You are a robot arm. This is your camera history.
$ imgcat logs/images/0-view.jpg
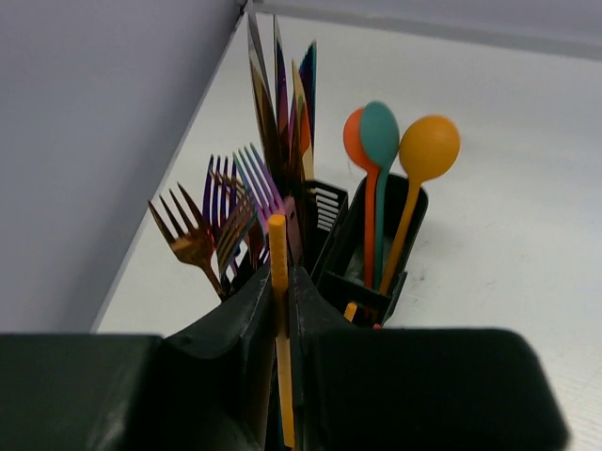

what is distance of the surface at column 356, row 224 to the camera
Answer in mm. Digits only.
284

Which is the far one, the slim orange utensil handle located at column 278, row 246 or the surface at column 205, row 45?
surface at column 205, row 45

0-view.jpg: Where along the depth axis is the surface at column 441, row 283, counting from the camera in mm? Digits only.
330

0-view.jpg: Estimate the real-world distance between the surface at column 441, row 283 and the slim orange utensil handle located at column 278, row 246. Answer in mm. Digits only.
265

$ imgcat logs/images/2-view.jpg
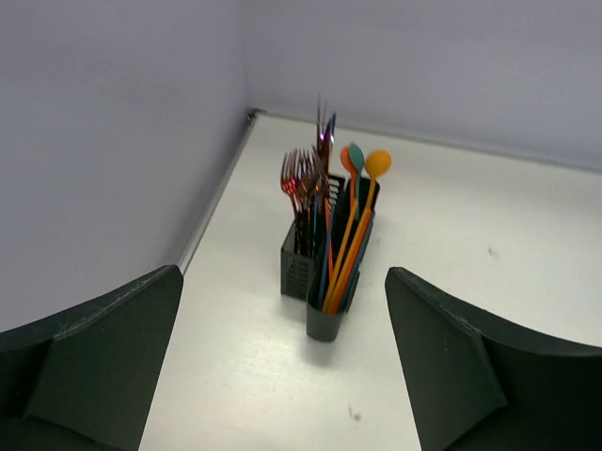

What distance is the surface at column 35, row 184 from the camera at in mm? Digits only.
335

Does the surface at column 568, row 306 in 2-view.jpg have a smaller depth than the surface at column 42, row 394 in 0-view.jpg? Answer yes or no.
No.

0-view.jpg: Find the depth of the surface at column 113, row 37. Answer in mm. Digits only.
351

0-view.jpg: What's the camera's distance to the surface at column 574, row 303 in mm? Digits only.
309

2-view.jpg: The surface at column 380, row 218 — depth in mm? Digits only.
646

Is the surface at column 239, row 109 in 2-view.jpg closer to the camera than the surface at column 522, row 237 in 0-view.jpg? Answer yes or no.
No.

